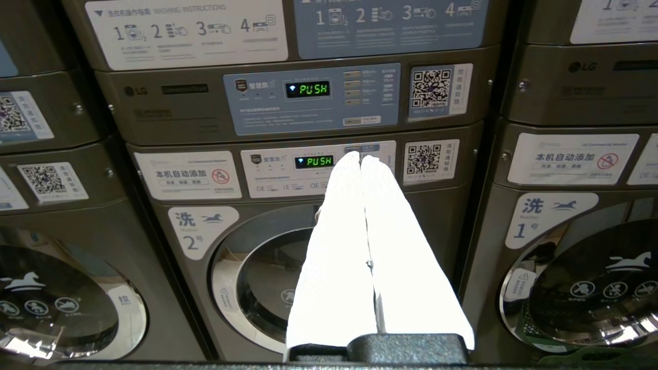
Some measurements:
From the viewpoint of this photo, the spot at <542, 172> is 63.8 cm away.
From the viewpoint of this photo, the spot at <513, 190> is 67.0 cm away.
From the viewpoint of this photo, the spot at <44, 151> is 62.0 cm away.
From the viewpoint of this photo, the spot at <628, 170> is 62.2 cm away.
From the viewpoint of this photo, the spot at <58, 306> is 88.2 cm away.
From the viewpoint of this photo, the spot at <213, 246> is 74.8 cm away.
